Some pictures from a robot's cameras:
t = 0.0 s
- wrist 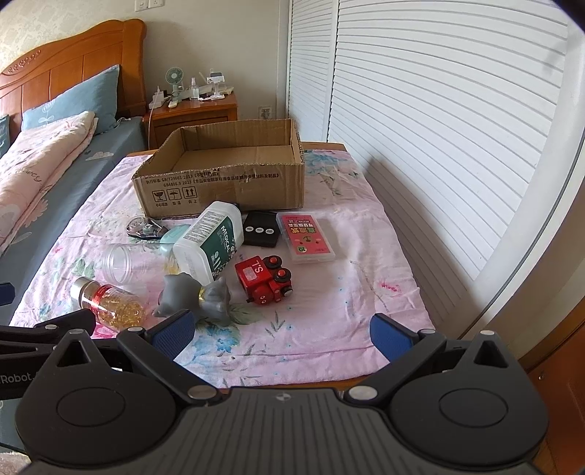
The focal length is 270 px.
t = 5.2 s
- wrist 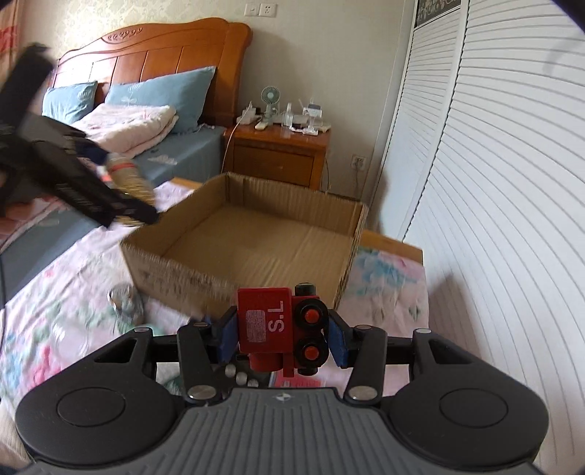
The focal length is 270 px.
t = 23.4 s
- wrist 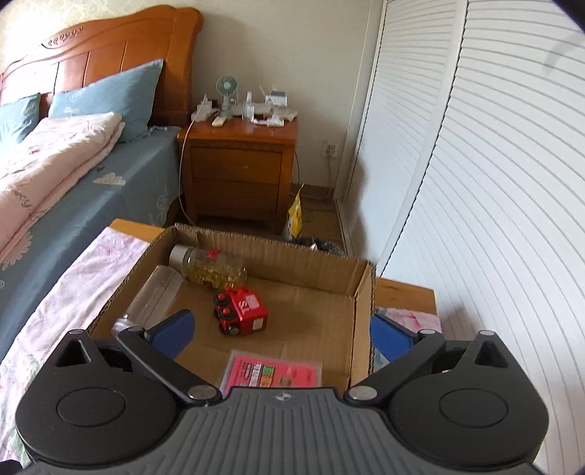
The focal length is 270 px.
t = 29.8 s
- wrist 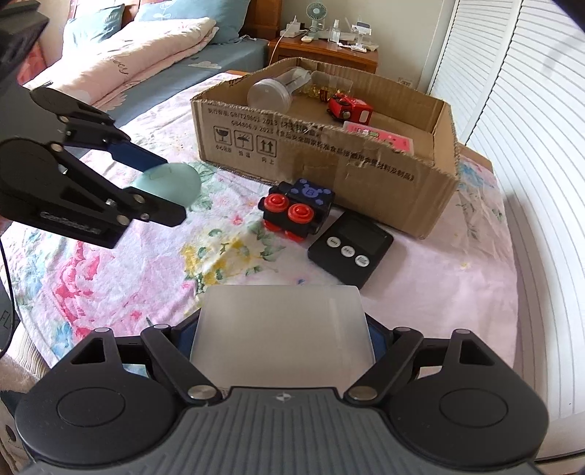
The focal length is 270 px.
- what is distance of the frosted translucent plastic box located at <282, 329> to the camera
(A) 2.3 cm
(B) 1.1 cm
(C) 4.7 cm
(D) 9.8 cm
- (D) 9.8 cm
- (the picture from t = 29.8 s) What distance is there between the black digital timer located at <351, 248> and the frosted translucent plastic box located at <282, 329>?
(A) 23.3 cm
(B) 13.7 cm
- (B) 13.7 cm
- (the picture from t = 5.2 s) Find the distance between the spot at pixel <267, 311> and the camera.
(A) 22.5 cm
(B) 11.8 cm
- (B) 11.8 cm
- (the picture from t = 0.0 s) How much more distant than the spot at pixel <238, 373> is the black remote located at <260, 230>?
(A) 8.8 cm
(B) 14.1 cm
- (B) 14.1 cm
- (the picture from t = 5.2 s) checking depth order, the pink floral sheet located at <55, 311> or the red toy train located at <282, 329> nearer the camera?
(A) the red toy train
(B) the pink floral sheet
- (A) the red toy train
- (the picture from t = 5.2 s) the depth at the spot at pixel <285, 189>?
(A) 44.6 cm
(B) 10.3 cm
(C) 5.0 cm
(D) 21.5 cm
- (A) 44.6 cm
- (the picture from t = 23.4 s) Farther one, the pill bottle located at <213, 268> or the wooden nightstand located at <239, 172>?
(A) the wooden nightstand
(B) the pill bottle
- (A) the wooden nightstand
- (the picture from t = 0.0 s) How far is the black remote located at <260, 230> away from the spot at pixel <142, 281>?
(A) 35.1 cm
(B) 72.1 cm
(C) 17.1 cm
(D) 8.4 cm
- (C) 17.1 cm
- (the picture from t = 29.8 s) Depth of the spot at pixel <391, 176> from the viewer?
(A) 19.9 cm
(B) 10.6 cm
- (A) 19.9 cm
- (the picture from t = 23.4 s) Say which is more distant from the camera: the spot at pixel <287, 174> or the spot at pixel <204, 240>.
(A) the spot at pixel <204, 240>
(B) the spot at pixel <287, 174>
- (B) the spot at pixel <287, 174>
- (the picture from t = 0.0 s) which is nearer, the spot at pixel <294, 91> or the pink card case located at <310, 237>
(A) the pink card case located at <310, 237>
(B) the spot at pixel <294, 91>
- (A) the pink card case located at <310, 237>
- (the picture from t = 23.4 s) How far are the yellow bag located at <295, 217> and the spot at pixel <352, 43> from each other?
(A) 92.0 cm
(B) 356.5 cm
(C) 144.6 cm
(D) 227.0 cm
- (A) 92.0 cm
